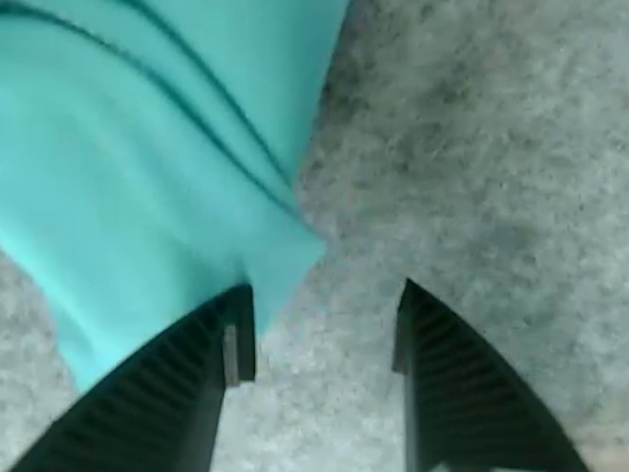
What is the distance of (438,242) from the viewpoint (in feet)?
0.563

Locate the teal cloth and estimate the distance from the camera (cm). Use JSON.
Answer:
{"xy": [115, 109], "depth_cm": 13.6}

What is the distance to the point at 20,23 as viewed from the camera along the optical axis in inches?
4.92

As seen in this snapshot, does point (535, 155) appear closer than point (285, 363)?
Yes

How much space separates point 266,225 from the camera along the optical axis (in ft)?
0.487

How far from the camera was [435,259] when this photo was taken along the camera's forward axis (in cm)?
17.4

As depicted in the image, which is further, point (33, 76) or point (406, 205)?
point (406, 205)

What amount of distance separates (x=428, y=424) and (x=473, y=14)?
93mm

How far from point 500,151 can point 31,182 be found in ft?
0.383

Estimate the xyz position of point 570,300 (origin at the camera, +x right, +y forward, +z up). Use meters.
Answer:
(0.075, 0.185, -0.019)

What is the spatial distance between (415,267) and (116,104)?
9.2 cm

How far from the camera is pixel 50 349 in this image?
0.175 metres

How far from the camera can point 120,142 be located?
0.140 metres

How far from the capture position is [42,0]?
12.2 centimetres

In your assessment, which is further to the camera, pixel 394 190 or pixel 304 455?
pixel 304 455

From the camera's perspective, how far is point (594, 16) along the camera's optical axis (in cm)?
14.3

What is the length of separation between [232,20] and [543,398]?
149 mm

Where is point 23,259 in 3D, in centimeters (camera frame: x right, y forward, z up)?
(-7.3, 15.1, -0.6)
